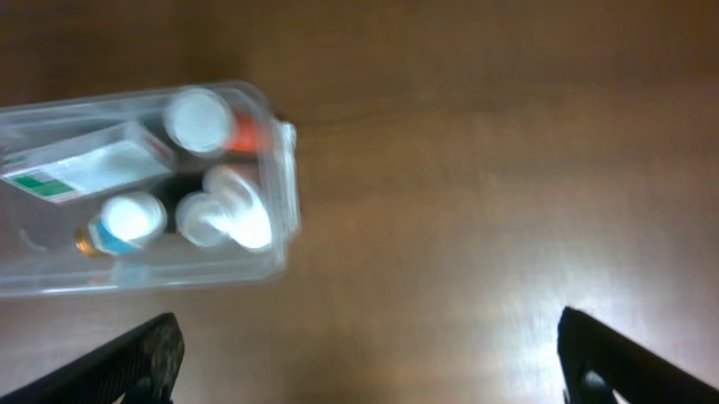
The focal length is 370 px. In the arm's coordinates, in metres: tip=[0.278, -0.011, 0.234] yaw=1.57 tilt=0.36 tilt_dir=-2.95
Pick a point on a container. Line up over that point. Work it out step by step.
Container: pixel (46, 268)
Going straight down, the gripper lands at: (376, 217)
Gap right in the image ~ -0.339 m
Gap up in the image ~ -0.060 m
Image right, in the arm's axes = (cos(yaw), sin(yaw)) = (cos(1.57), sin(1.57)) = (0.001, 1.000)
Image up, in the arm's axes = (-sin(yaw), cos(yaw)) = (-1.000, 0.001)
Move = gap right * image right + gap up * image up = -0.339 * (0.001, 1.000) + (-0.060) * (-1.000, 0.001) = (0.060, -0.339) m
Goal = tip + move = (0.278, -0.011) + (0.060, -0.339) = (0.338, -0.350) m
Length of the move = sqrt(0.060**2 + (-0.339)**2) = 0.344 m
Lined up before the move (within 0.02 m)? 0.344 >= 0.02, so no
